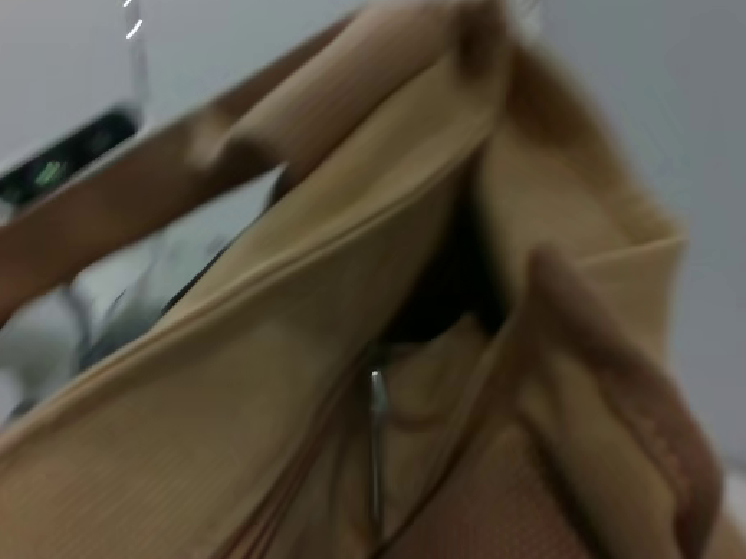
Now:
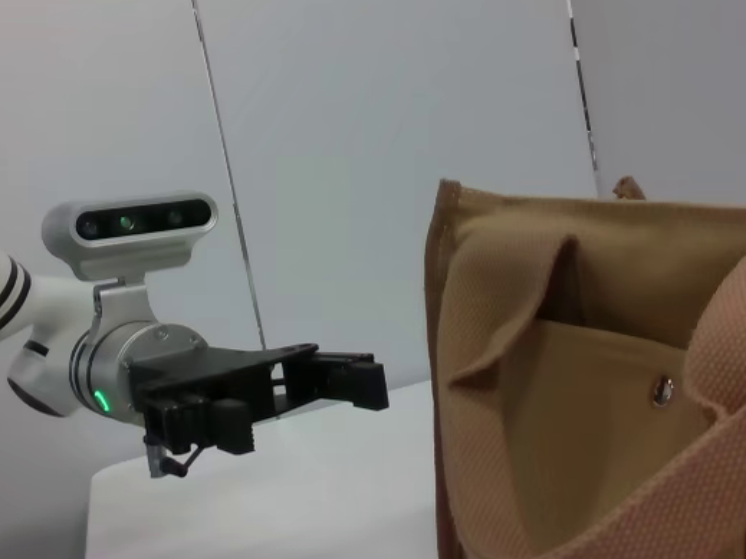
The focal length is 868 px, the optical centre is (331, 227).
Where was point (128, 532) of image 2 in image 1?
out of view
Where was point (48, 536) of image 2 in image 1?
out of view
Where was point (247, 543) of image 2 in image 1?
out of view
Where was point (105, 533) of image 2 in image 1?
out of view
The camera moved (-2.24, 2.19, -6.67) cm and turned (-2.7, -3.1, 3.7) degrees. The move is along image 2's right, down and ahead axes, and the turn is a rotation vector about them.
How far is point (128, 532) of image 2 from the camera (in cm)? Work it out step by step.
Match in image 1: out of view, so can't triangulate
Depth ≈ 73.7 cm
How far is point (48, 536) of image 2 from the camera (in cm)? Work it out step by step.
Match in image 1: out of view, so can't triangulate
Depth ≈ 85.9 cm
